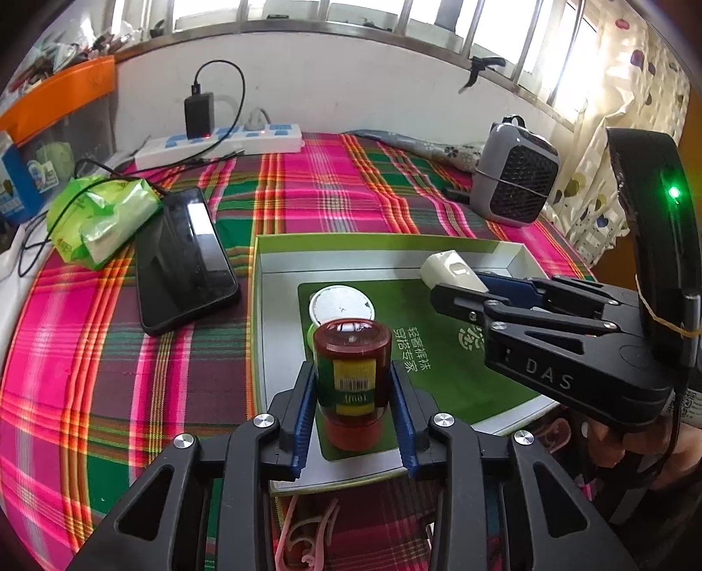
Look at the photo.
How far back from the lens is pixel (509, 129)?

Pixel (509, 129) appears at a camera distance of 22.1 centimeters.

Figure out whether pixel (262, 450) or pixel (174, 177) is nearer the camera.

Looking at pixel (174, 177) and pixel (262, 450), what sits nearer the lens is pixel (262, 450).

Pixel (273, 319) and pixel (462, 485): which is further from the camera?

For pixel (273, 319) versus pixel (462, 485), the deeper object is pixel (273, 319).

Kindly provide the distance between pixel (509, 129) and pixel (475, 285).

The segment joining pixel (509, 129) and pixel (475, 285) has a length of 21.3 centimeters.

